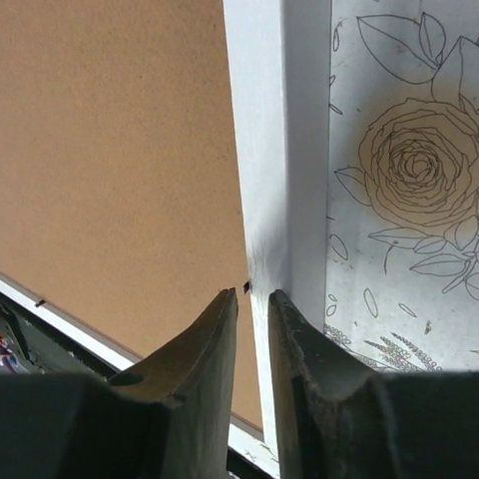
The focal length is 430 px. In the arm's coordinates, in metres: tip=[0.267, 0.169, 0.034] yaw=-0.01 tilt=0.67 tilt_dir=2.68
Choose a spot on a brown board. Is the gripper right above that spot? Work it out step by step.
Brown board: at (46, 105)
Going straight down, the gripper lands at: (262, 287)
Gap right in the image ~ -0.128 m
Gap up in the image ~ 0.041 m
Image right, in the arm's axes = (cos(yaw), sin(yaw)) = (cos(-0.01), sin(-0.01)) = (1.000, -0.010)
Image up, in the arm's axes = (-sin(yaw), cos(yaw)) = (0.010, 1.000)
Move = gap right * image right + gap up * image up = -0.128 * (1.000, -0.010) + 0.041 * (0.010, 1.000) = (-0.128, 0.042) m
Goal = tip + move = (0.267, 0.169) + (-0.128, 0.042) = (0.139, 0.211) m
Length of the move = sqrt((-0.128)**2 + 0.042**2) = 0.135 m
Lined up (within 0.02 m)? 0.135 >= 0.02, so no
